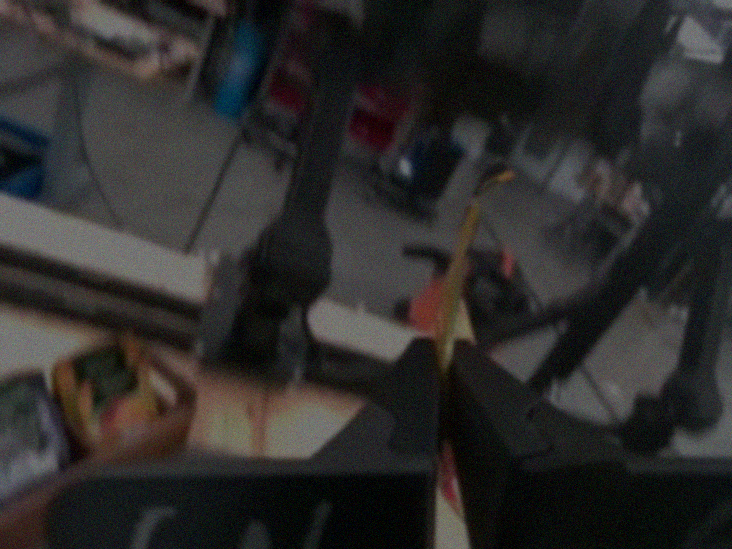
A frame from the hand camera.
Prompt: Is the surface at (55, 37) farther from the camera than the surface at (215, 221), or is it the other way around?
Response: The surface at (215, 221)

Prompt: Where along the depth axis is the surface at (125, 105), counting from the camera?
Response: 3.41 metres

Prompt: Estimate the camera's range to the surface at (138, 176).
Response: 2.67 metres

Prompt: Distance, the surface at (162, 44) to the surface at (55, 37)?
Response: 0.43 metres

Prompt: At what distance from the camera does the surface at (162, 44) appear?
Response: 1.82 metres

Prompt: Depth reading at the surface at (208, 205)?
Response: 2.77 metres

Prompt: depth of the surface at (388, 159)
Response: 4.26 metres

